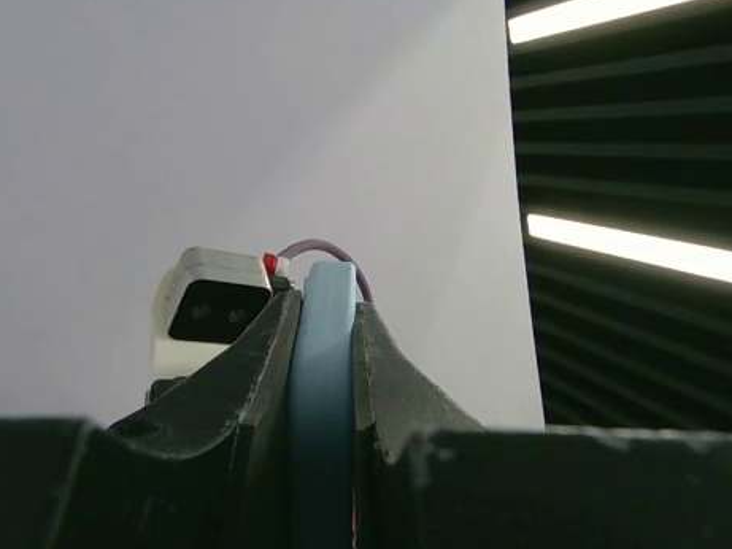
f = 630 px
Query: What's the camera's distance to the point at (697, 81)? (in centimeters) Roughly is fine. Write numbers in words.
Result: two hundred ten centimetres
Query: what is distance of the point at (145, 188) to the camera
(in centimeters) Roughly is fine. Write numbers in words.
Result: seventy-six centimetres
Query: For my depth test, please say which of the point at (277, 118) and the point at (662, 303) is the farther object.
Result: the point at (662, 303)
Query: Quick one: depth of the point at (88, 286)? (in centimeters) Roughly is fine. Write numbers in words.
Result: seventy-six centimetres
Query: Find which of the point at (672, 83) and the point at (412, 384) lies farther from the camera.
Result: the point at (672, 83)
Query: How far is it from the point at (662, 303) over to the point at (672, 83)? (in centimeters) Roughly is fine. Write numbers in words.
Result: ninety-one centimetres
Query: what's the real distance the point at (412, 384) to the point at (697, 81)
(in centimeters) Roughly is fine. Write numbers in words.
Result: two hundred thirty-nine centimetres
